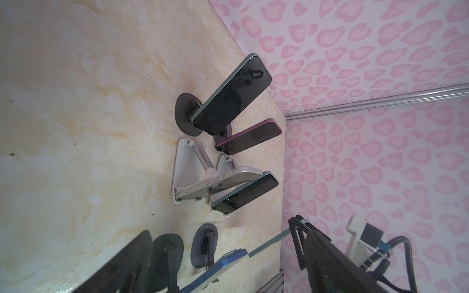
**Does sliding the white folding stand at (212,182) across to the smaller stand at (206,237) bring it closer to the camera or take it farther from the camera?
[1] closer
[2] farther**
2

**Say whether the tall phone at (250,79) appears up or down from the smaller stand at (206,237) in the image.
[1] down
[2] up**
2

**If the robot picked up the smaller stand at (206,237), which way would it have to carry it in the image to reach the white folding stand at (212,182), down or up?
[1] up
[2] down**
1

